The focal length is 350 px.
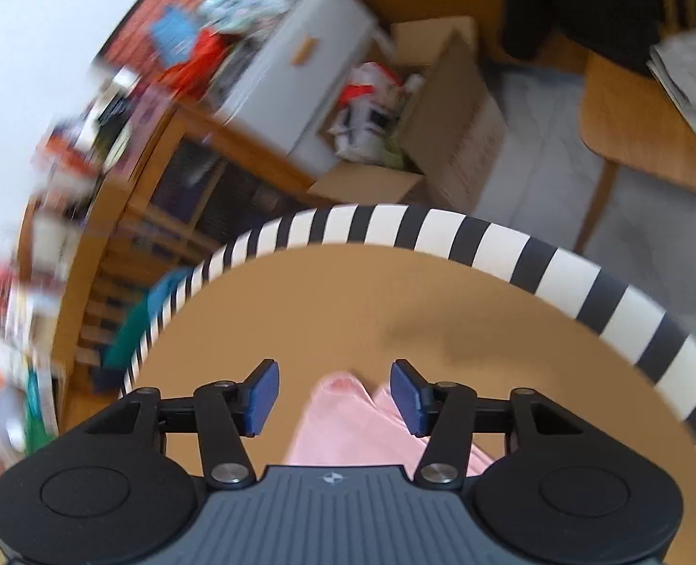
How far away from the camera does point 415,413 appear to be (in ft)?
0.31

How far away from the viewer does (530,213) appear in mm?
839

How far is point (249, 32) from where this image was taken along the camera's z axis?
687mm

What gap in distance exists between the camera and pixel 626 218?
66.5 centimetres

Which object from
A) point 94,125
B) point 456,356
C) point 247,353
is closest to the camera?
point 456,356

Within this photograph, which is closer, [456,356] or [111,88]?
[456,356]

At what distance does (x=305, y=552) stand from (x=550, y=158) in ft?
3.45

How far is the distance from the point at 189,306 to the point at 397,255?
0.929 ft

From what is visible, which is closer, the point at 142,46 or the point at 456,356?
the point at 456,356

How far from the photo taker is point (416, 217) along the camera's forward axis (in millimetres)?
227

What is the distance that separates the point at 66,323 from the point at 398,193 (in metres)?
0.79

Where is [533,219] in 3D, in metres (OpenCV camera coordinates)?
(0.492, -0.167, 0.831)

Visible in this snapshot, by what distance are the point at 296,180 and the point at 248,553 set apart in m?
0.95

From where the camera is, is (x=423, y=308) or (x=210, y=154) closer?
(x=423, y=308)

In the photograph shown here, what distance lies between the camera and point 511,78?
37.36 inches

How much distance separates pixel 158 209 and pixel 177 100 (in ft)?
0.80

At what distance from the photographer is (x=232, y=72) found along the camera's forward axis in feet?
2.31

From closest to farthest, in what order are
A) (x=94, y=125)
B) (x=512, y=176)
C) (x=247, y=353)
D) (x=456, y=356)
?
(x=456, y=356), (x=247, y=353), (x=94, y=125), (x=512, y=176)

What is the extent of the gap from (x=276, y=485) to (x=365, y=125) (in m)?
0.86

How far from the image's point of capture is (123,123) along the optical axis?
0.53m

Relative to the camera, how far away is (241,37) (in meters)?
0.68

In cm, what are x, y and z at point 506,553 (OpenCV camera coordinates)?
(2.3, 3.8, 3.5)

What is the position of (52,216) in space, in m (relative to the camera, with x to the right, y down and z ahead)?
(-0.684, -0.158, 0.594)
